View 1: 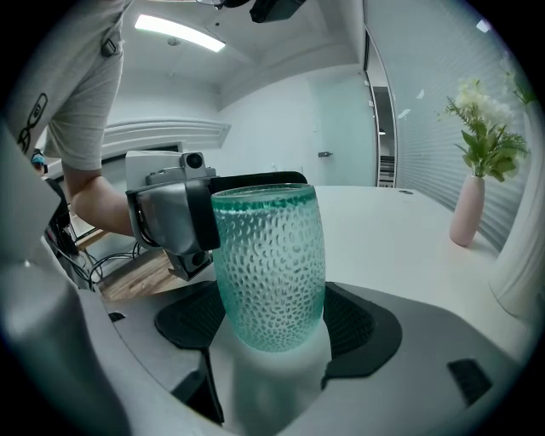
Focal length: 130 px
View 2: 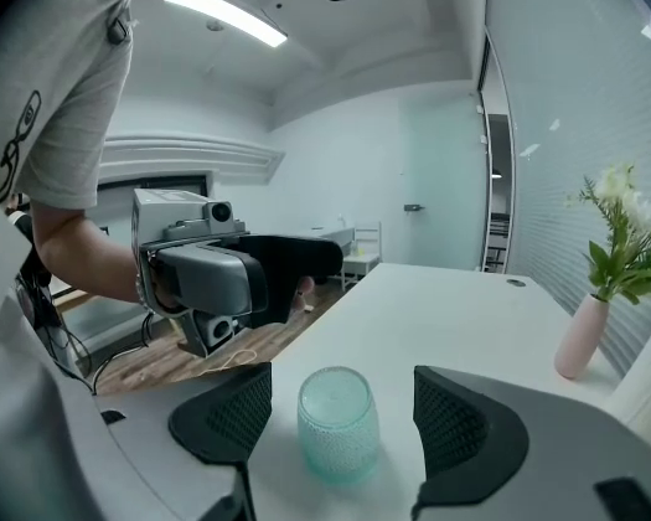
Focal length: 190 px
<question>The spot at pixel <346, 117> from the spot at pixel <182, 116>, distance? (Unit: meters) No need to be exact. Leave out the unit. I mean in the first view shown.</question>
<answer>2.9</answer>
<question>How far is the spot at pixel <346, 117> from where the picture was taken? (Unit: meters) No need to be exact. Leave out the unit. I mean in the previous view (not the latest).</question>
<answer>1.4</answer>
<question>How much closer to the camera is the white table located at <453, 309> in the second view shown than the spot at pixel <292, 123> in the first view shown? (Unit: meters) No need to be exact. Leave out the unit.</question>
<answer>1.5</answer>
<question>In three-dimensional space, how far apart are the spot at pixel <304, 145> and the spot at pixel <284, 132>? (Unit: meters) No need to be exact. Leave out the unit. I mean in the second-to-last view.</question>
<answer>0.4</answer>
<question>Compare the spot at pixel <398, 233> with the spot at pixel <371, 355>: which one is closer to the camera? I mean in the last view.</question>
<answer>spot at pixel <371, 355></answer>
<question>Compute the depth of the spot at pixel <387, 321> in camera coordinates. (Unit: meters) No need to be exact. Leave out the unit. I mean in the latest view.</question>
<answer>0.3</answer>
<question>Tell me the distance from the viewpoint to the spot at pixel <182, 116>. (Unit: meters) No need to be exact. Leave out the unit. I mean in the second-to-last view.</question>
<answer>1.8</answer>
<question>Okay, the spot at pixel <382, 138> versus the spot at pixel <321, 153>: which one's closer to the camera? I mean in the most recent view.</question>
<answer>spot at pixel <382, 138></answer>
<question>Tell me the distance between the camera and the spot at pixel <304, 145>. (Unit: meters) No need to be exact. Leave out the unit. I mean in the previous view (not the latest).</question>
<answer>1.9</answer>
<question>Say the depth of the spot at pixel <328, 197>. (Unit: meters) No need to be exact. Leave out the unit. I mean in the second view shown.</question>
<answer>2.5</answer>
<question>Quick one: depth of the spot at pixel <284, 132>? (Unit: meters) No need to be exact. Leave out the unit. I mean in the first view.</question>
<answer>1.9</answer>
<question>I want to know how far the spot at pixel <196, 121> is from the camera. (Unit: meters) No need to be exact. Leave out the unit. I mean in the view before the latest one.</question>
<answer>1.8</answer>
